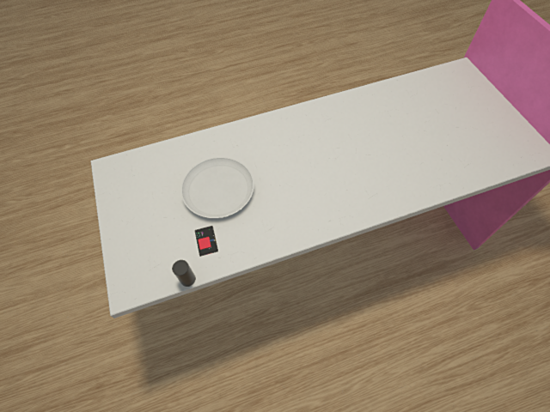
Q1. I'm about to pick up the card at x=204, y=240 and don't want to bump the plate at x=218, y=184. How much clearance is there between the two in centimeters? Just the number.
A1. 2

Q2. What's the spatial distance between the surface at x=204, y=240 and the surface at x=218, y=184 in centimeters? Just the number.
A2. 19

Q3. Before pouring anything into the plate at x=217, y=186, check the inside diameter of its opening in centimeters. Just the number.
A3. 21

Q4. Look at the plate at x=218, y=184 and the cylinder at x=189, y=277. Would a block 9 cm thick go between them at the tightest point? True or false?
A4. true

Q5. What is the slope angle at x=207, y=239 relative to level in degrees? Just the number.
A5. 0

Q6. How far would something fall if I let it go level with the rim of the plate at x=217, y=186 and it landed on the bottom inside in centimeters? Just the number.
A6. 2

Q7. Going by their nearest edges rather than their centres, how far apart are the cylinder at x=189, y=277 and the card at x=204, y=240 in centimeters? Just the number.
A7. 5

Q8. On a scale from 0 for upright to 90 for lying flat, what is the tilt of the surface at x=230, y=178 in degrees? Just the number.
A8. 90

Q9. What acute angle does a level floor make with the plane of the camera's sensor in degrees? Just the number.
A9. 31

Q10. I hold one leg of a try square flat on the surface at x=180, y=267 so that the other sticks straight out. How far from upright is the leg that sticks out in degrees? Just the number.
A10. 0

